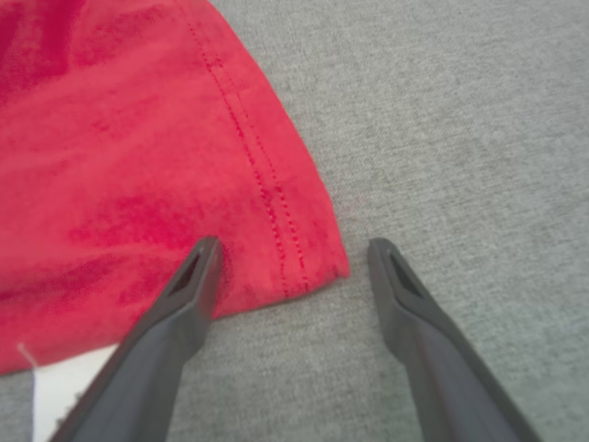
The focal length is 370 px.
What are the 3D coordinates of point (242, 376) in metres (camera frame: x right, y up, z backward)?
(-0.012, -0.037, -0.087)

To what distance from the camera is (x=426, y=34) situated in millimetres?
144

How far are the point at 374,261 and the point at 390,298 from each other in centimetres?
1.2

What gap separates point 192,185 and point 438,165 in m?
0.073

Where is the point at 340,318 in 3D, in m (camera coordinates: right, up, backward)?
(0.011, -0.024, -0.091)

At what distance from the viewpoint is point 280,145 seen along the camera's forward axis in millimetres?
113

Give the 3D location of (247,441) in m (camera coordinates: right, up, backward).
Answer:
(-0.010, -0.049, -0.081)

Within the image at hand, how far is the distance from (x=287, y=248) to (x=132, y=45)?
0.345 feet

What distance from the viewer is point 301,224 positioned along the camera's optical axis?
0.102 m

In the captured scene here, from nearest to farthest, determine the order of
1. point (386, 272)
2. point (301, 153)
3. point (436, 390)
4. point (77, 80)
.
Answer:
point (436, 390), point (386, 272), point (301, 153), point (77, 80)

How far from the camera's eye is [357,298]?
0.093 metres

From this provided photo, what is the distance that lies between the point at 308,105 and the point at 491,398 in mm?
99

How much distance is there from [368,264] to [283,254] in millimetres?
23

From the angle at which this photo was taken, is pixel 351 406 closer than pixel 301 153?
Yes

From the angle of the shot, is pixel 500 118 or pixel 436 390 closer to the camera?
pixel 436 390

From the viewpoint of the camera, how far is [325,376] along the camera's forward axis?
8.6 cm

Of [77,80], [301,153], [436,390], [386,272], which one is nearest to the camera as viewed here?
[436,390]

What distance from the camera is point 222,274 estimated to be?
0.098m

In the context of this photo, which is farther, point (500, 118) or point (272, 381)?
point (500, 118)

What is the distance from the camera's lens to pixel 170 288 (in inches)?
3.28

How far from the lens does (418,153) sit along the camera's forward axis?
11.4 centimetres

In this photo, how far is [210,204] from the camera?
0.104 meters

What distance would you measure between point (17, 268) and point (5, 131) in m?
0.061
